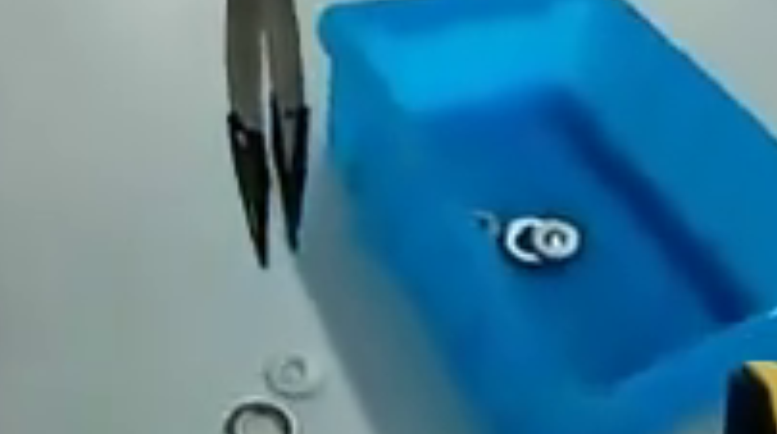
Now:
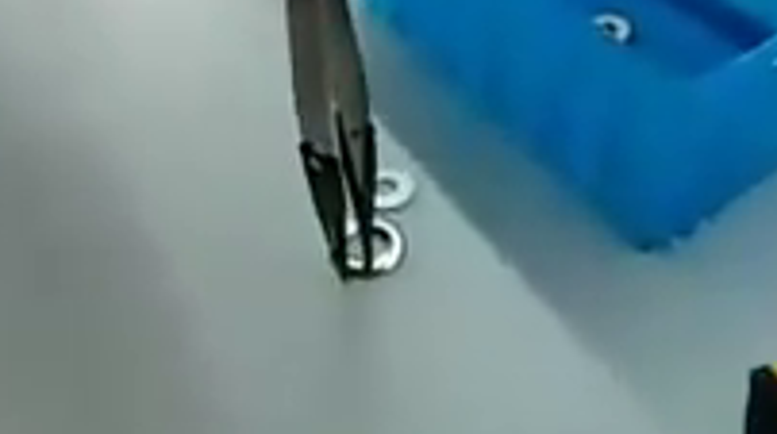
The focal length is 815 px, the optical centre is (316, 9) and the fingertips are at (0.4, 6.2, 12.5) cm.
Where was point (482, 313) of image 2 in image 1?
out of view
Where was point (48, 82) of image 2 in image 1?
[7, 94]
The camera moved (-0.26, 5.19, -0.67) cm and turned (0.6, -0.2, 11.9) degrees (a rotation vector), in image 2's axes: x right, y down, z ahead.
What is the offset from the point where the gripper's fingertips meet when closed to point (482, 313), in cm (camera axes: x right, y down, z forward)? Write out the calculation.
In image 1: out of view, so can't triangulate
Depth ≈ 17.6 cm
Right of the camera ≈ 3.8 cm
Down from the camera ≈ 7.0 cm
Offset = (right, down, depth) - fingertips = (3.8, 7.0, 17.6) - (0.4, 6.2, 12.5) = (3.4, 0.8, 5.1) cm
Between the fingers? no
